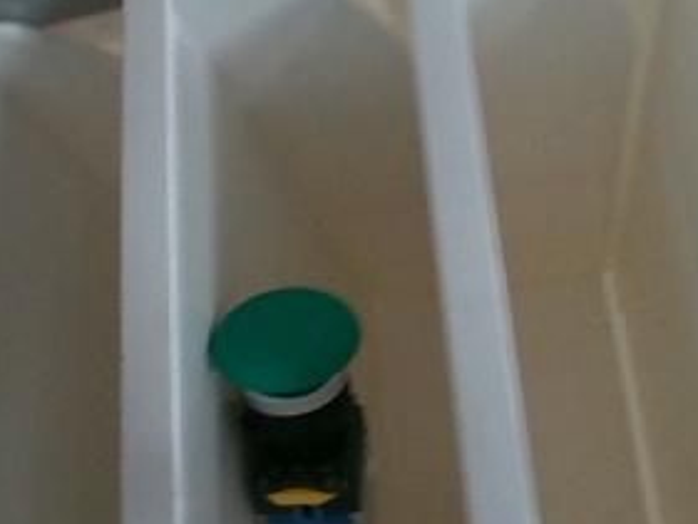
Is the green-capped button seen at (289, 413) at less than 10 centimetres from the camera? True or false?
Answer:
False.
From the camera's point of view, which is nearer: the spot at (8, 473) or the spot at (45, 182)?
Answer:
Closer: the spot at (8, 473)
Any idea how far the green-capped button seen at (289, 413) is from the spot at (45, 182)?
Answer:
It's about 10.3 centimetres.
Say which is nearer to the lens: the spot at (505, 331) or the spot at (629, 388).
Answer:
The spot at (505, 331), I think.
